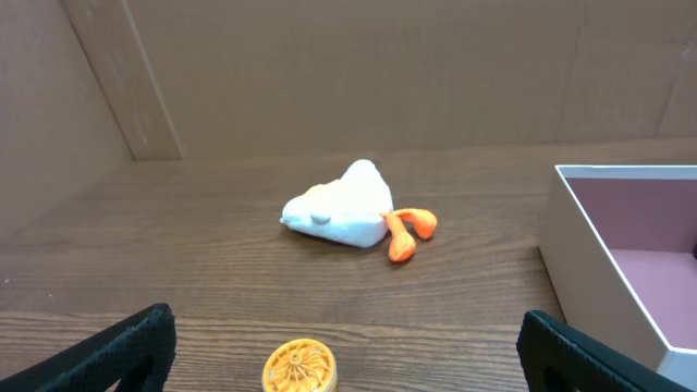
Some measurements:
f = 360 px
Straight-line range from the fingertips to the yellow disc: 174 mm.
